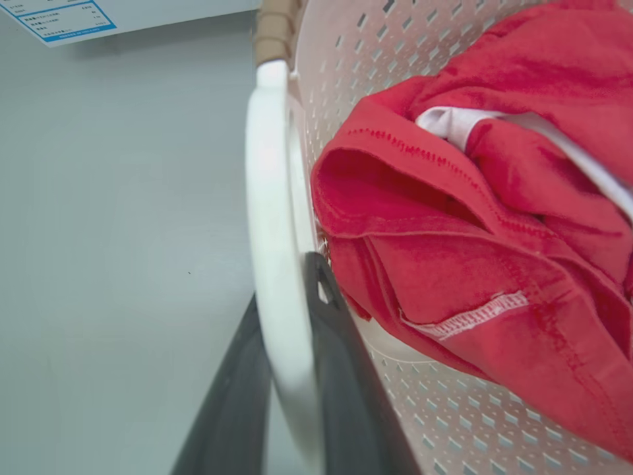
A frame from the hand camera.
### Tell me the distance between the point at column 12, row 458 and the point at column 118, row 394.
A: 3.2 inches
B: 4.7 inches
B

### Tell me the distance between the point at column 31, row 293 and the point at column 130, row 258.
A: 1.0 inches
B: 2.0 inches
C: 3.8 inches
C

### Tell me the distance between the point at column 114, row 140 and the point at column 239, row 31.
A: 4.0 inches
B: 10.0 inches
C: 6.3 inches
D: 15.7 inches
C

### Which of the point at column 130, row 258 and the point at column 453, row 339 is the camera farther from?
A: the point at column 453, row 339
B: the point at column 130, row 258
B

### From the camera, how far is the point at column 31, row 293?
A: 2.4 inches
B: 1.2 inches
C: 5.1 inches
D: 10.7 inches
D

